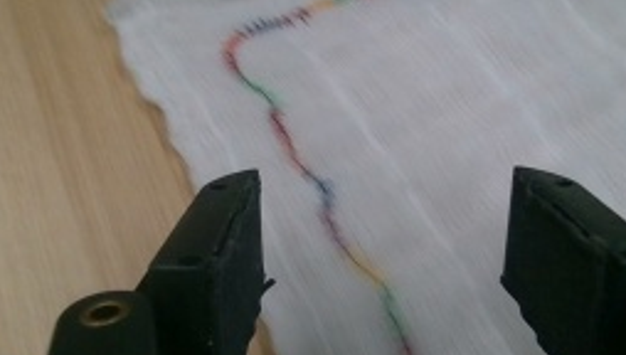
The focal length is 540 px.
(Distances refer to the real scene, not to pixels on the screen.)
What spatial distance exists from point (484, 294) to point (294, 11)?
0.114m

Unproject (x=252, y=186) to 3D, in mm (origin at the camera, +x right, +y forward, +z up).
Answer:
(-10, 95, -1)

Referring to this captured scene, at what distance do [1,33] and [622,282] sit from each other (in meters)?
0.186

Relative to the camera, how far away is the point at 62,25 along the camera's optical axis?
178 millimetres

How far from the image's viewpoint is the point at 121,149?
15.7 centimetres

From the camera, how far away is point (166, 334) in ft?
0.231

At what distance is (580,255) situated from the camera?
0.074 m

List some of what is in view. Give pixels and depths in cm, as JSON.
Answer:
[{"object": "cloth", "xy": [560, 85], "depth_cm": 17.9}]

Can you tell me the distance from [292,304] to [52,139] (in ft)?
0.275

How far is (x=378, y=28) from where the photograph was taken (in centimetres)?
18.6

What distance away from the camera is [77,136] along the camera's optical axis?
0.158 m

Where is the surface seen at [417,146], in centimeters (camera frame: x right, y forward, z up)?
(3.2, 16.3, 0.9)

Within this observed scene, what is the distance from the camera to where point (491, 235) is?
0.490ft

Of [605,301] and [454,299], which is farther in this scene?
[454,299]

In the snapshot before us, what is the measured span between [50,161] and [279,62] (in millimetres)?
74

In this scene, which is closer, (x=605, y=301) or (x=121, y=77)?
(x=605, y=301)

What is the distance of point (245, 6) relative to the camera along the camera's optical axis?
18.8cm

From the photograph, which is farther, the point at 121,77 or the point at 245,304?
the point at 121,77
